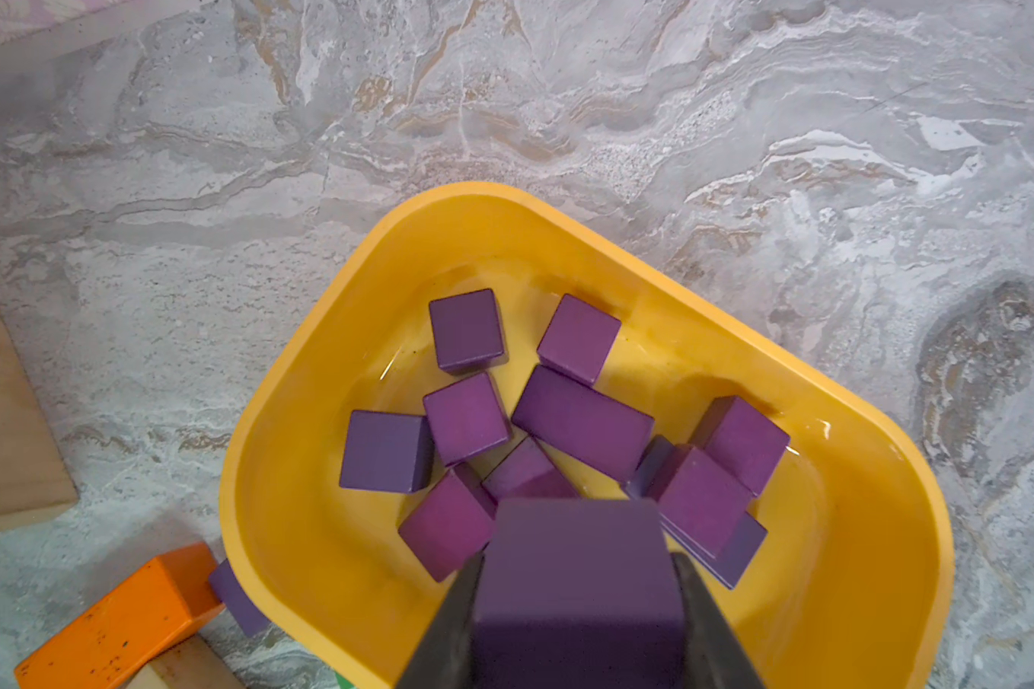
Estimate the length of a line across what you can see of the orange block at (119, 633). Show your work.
Actual size ~ 2.9 cm
Endpoints: (96, 604), (144, 665)
Size in pixels = sqrt((144 - 96)**2 + (665 - 604)**2) = 78 px
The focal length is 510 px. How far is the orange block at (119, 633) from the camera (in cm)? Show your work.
Depth = focal length * actual size / size in pixels = 510 * 2.9 / 78 = 19.0 cm
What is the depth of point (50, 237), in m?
0.259
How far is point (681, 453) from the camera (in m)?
0.215
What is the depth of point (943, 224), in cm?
28.2
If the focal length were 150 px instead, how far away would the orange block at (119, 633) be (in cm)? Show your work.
Depth = focal length * actual size / size in pixels = 150 * 2.9 / 78 = 5.6 cm
